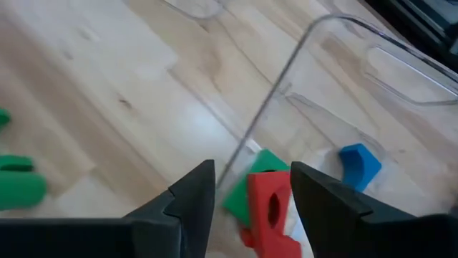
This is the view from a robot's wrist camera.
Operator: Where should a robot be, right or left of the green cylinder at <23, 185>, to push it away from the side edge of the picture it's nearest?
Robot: left
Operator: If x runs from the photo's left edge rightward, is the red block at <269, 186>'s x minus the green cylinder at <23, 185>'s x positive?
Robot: yes
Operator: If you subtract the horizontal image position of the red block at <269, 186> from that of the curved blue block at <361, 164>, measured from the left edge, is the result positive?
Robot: yes
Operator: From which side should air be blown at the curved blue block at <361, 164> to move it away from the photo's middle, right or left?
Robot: left
